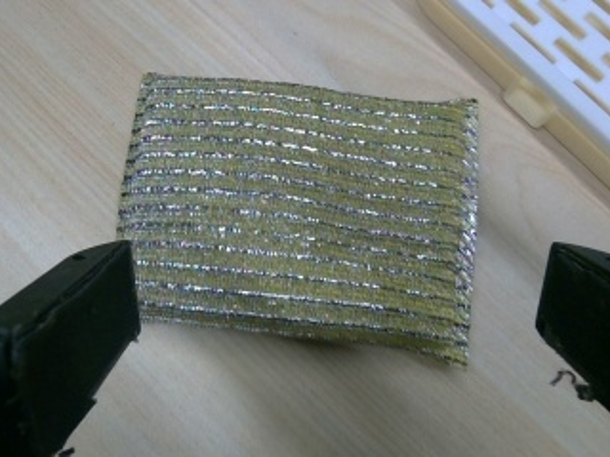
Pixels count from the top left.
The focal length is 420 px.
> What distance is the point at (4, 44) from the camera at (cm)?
Roughly 16.9cm.
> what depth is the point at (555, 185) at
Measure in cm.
Roughly 15.9cm.
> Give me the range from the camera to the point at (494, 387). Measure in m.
Its depth is about 0.142m.
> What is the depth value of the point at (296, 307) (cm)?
12.6cm from the camera.
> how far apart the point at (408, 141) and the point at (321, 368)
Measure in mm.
I'd say 84mm.
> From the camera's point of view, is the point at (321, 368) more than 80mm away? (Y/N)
Y.
